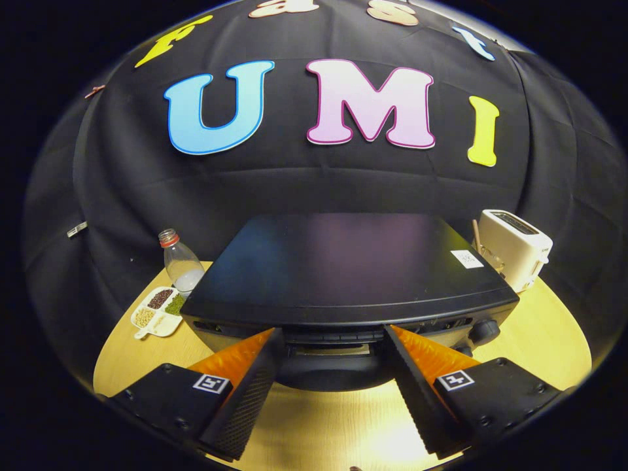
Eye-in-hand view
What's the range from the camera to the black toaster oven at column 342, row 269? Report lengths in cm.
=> It's 19.7 centimeters away.
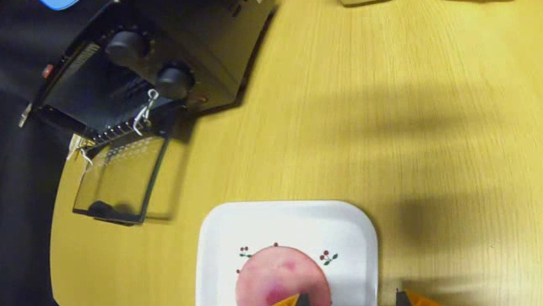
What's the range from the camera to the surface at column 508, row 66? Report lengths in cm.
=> It's 17.2 centimeters away.
